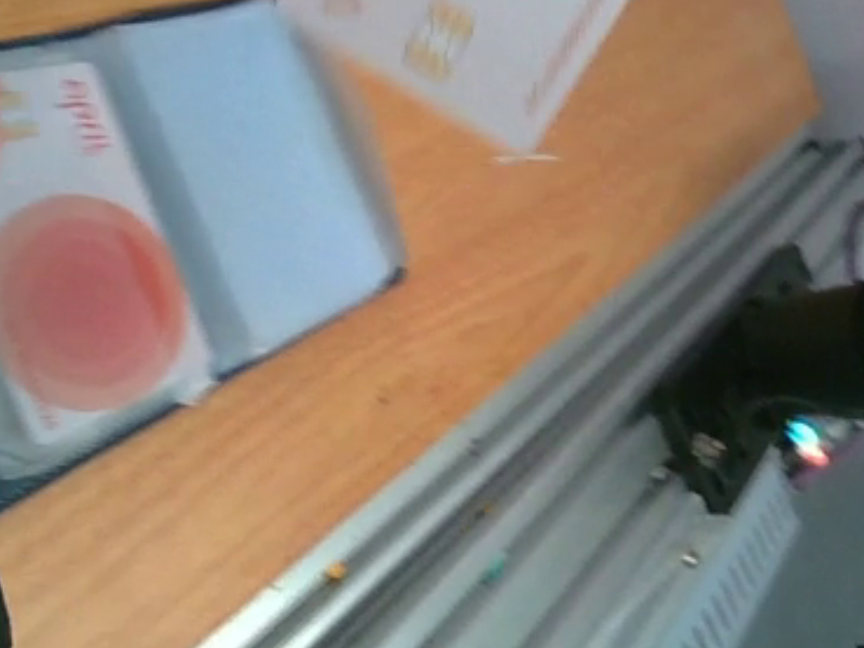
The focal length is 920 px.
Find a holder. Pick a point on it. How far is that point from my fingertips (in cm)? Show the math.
Where the fingertips would meet: pixel (431, 614), depth: about 9.5 cm
Holder: pixel (247, 181), depth: about 26.1 cm
Ahead = object depth - fingertip depth = 26.1 - 9.5 = 16.6 cm
Right of the fingertips: about -5.2 cm
Down from the fingertips: about -6.5 cm
Straight-line distance = sqrt(ahead^2 + right^2 + down^2) = sqrt(16.6^2 + (-5.2)^2 + (-6.5)^2) = 18.6 cm
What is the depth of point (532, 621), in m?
0.32
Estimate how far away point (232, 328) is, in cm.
25.1
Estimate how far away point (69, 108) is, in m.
0.23
